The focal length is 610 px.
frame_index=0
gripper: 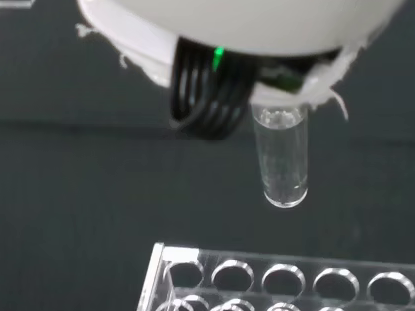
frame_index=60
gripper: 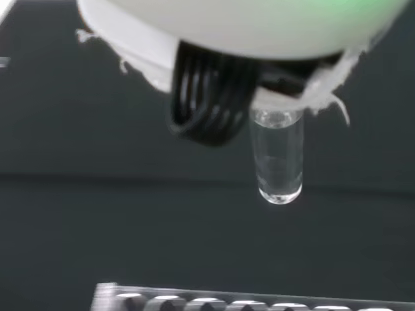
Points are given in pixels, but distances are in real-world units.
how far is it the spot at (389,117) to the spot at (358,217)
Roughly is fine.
It's about 133 millimeters.

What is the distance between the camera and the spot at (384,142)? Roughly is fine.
Depth: 552 millimeters.

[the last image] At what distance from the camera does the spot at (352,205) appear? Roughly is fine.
It's roughly 498 millimeters from the lens.

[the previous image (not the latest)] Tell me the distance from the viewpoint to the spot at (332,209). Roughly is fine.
Around 401 millimeters.

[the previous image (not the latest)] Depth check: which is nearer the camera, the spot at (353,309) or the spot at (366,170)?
Closer: the spot at (353,309)

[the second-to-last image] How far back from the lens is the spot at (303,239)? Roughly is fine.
The spot at (303,239) sits about 385 millimeters away.

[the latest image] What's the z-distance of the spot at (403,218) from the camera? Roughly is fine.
It's about 484 millimeters away.

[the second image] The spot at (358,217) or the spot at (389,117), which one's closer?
Closer: the spot at (358,217)

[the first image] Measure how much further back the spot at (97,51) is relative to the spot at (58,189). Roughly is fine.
By about 120 millimeters.

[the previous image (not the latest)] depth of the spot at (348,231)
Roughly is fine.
Roughly 387 millimeters from the viewpoint.

